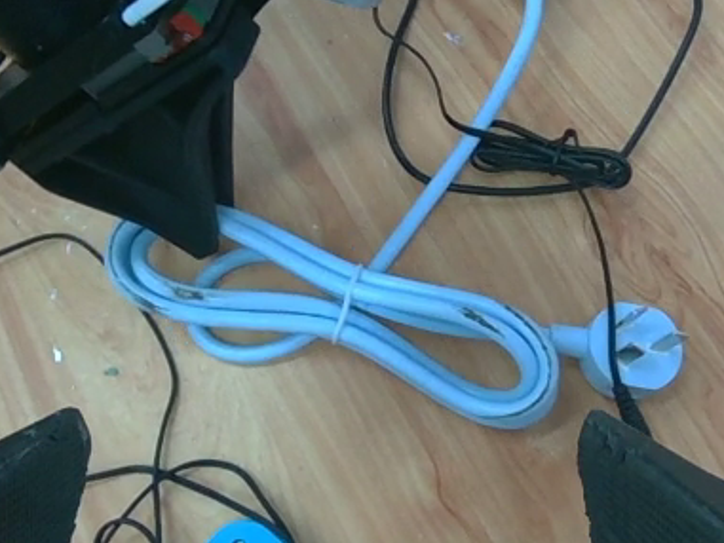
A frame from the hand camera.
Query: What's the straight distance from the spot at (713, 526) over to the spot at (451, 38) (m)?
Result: 0.310m.
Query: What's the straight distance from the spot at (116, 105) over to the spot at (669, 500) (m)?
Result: 0.194m.
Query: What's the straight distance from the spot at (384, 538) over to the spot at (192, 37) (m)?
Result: 0.194m.
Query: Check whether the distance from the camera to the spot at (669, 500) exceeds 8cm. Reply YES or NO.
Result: YES.
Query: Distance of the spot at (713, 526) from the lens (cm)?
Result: 9.0cm.
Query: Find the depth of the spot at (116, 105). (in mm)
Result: 242mm.
